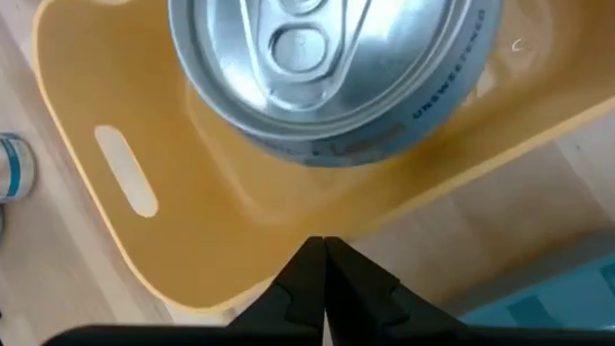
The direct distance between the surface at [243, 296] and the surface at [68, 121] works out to 104 millimetres.
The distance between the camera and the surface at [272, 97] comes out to 66 millimetres.
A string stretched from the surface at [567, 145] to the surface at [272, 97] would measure 145 millimetres.
